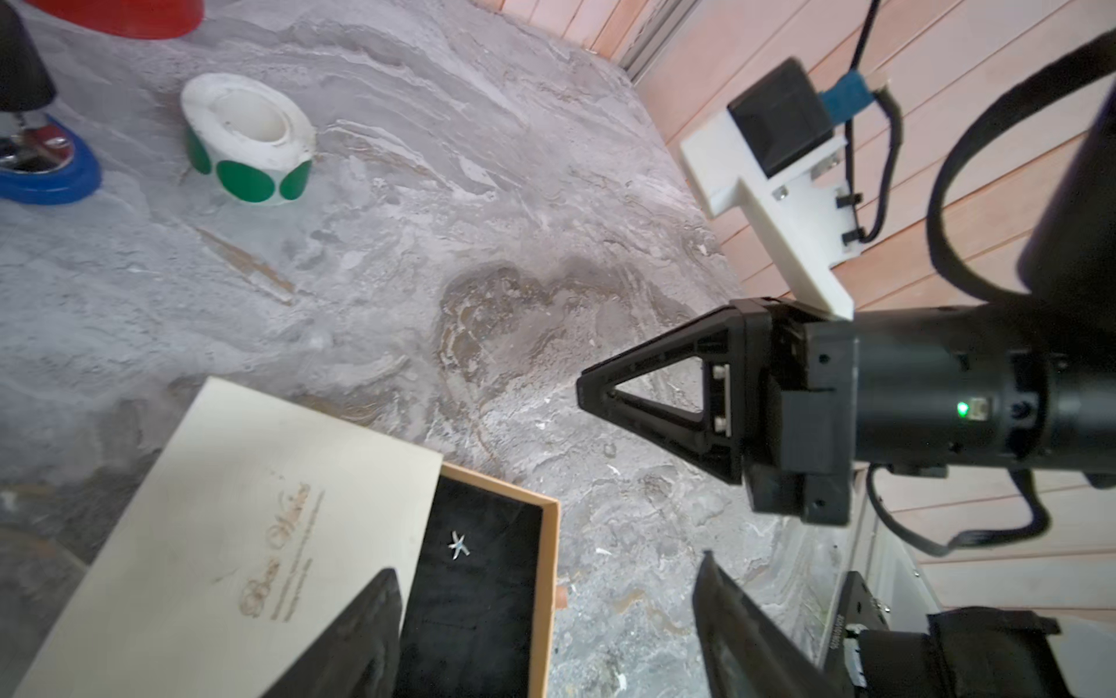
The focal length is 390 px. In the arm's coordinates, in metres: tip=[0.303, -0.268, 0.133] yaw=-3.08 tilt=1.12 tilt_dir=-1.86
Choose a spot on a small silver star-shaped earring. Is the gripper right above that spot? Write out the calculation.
Small silver star-shaped earring: pixel (458, 544)
Going straight down, the gripper lands at: (399, 593)
Gap right in the picture ≈ 0.022 m
Gap up in the picture ≈ 0.020 m
Picture right, in the arm's axes = (cos(yaw), sin(yaw)) = (cos(-3.08), sin(-3.08)) = (-0.998, -0.062)
Picture up, in the arm's axes = (-sin(yaw), cos(yaw)) = (0.062, -0.998)
Move = gap right * picture right + gap up * picture up = 0.022 * (-0.998, -0.062) + 0.020 * (0.062, -0.998) = (-0.021, -0.021) m
Target = tip + move = (0.303, -0.268) + (-0.021, -0.021) = (0.282, -0.289) m
Length of the move = sqrt((-0.021)^2 + (-0.021)^2) = 0.030 m
Lined up (within 0.02 m)? 0.030 >= 0.02, so no
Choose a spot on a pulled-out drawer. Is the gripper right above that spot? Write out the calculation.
Pulled-out drawer: pixel (484, 579)
Going straight down, the gripper lands at: (399, 593)
Gap right in the picture ≈ 0.038 m
Gap up in the picture ≈ 0.006 m
Picture right, in the arm's axes = (cos(yaw), sin(yaw)) = (cos(-3.08), sin(-3.08)) = (-0.998, -0.062)
Picture up, in the arm's axes = (-sin(yaw), cos(yaw)) = (0.062, -0.998)
Move = gap right * picture right + gap up * picture up = 0.038 * (-0.998, -0.062) + 0.006 * (0.062, -0.998) = (-0.038, -0.008) m
Target = tip + move = (0.303, -0.268) + (-0.038, -0.008) = (0.265, -0.276) m
Length of the move = sqrt((-0.038)^2 + (-0.008)^2) = 0.039 m
Lined up (within 0.02 m)? 0.039 >= 0.02, so no
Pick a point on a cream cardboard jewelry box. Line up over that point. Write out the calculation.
Cream cardboard jewelry box: pixel (240, 524)
Going straight down, the gripper lands at: (399, 593)
Gap right in the picture ≈ -0.067 m
Gap up in the picture ≈ 0.017 m
Picture right, in the arm's axes = (cos(yaw), sin(yaw)) = (cos(-3.08), sin(-3.08)) = (-0.998, -0.062)
Picture up, in the arm's axes = (-sin(yaw), cos(yaw)) = (0.062, -0.998)
Move = gap right * picture right + gap up * picture up = -0.067 * (-0.998, -0.062) + 0.017 * (0.062, -0.998) = (0.068, -0.013) m
Target = tip + move = (0.303, -0.268) + (0.068, -0.013) = (0.371, -0.281) m
Length of the move = sqrt(0.068^2 + (-0.013)^2) = 0.069 m
Already lined up (within 0.02 m)? 0.069 >= 0.02, so no
